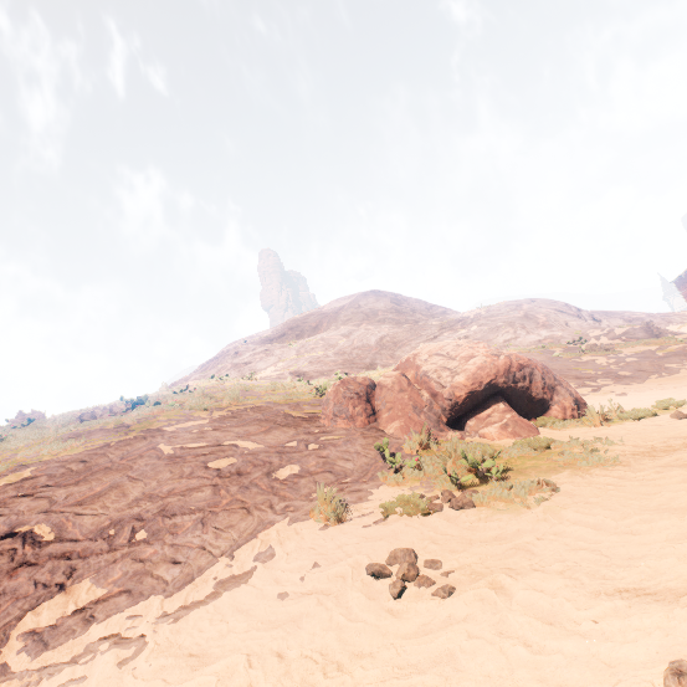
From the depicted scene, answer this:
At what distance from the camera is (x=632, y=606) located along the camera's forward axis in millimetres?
2230

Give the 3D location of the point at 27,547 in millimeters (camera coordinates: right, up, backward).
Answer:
(-3715, -2408, -4910)

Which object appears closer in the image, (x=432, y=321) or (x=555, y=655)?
(x=555, y=655)

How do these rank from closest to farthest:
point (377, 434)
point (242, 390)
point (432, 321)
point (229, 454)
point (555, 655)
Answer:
point (555, 655) → point (229, 454) → point (377, 434) → point (242, 390) → point (432, 321)

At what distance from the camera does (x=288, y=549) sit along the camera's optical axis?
4.52 metres

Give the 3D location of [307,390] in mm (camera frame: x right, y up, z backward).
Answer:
(-1320, -1779, -14993)

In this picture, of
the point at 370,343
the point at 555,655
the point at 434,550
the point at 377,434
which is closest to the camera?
the point at 555,655

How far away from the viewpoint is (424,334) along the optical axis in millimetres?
31366

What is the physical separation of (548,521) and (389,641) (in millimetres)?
2051

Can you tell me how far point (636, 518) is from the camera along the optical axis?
3312 millimetres

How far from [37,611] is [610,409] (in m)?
9.06

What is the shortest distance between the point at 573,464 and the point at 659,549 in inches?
109

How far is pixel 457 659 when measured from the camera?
232 cm

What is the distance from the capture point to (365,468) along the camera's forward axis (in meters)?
6.55

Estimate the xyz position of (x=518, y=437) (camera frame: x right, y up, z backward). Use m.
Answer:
(3.20, -1.73, -7.17)

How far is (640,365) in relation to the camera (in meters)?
14.1

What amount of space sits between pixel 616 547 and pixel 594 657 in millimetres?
1310

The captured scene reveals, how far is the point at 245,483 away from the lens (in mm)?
6119

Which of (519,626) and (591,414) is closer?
(519,626)

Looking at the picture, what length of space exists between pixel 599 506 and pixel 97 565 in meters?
5.34

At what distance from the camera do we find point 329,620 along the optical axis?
3.13 meters

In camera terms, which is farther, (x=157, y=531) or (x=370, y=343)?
(x=370, y=343)

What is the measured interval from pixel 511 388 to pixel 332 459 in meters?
3.97
